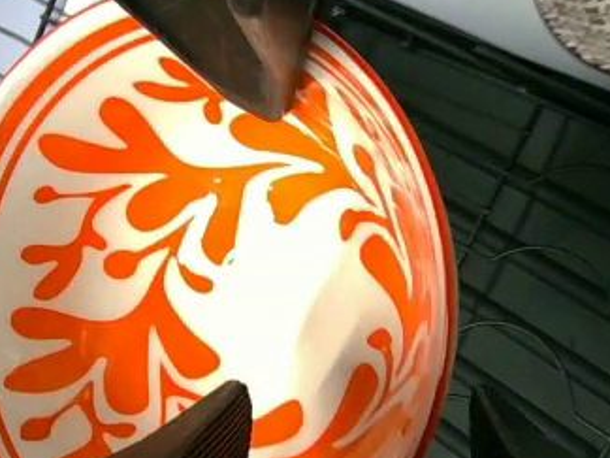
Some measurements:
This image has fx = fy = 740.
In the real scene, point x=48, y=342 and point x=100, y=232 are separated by 2.8 cm, point to point.
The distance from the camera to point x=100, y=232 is 17.9 cm.
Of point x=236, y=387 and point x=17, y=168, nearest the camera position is point x=236, y=387.
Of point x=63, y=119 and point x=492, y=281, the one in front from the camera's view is point x=63, y=119.
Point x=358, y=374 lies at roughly 15.7 cm from the camera.
